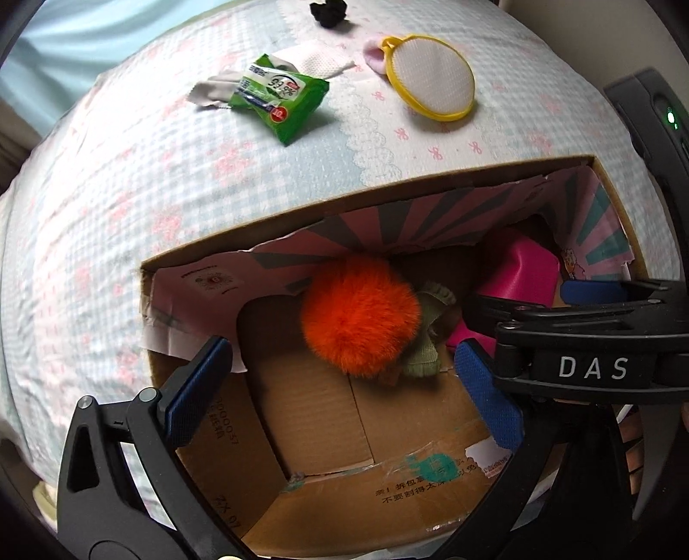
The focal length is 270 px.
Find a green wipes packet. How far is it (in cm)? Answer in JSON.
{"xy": [283, 98], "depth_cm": 22.0}
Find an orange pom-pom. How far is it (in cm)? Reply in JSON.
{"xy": [360, 313], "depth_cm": 13.8}
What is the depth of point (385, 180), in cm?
23.0
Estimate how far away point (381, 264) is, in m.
0.160
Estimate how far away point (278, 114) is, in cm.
22.4
